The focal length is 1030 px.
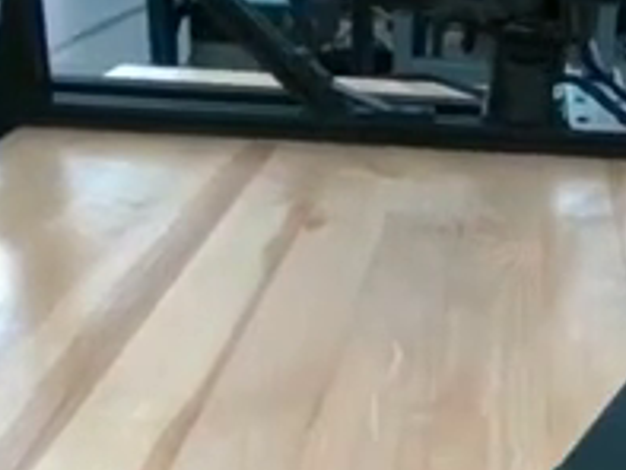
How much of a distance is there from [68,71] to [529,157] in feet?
1.156

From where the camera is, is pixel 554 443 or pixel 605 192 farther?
pixel 605 192

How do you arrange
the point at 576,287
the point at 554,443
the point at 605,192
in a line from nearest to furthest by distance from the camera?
the point at 554,443, the point at 576,287, the point at 605,192

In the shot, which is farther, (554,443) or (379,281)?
(379,281)

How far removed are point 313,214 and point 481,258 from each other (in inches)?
4.54

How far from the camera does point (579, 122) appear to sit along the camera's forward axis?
0.735m

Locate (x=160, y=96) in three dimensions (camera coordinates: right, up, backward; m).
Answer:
(-0.105, 0.102, -0.804)

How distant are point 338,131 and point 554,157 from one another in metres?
0.156

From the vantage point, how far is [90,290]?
0.547 metres

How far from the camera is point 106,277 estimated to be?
1.845 ft

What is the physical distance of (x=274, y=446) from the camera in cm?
41.1

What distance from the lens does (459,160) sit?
722 millimetres

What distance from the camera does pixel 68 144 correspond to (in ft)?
2.496

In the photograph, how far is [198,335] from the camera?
500 millimetres

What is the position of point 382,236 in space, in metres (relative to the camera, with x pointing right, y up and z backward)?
(0.042, -0.001, -0.600)

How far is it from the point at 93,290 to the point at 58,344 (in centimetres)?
5.5

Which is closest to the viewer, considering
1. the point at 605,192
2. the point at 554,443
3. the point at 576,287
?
the point at 554,443

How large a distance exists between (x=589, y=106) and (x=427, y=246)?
9.55 inches

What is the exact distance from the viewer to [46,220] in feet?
2.077

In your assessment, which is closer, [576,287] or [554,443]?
[554,443]

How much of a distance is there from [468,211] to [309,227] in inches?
3.81

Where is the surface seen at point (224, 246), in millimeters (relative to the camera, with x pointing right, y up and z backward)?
(-44, -6, -592)

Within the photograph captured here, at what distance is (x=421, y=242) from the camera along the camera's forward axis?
23.16 inches
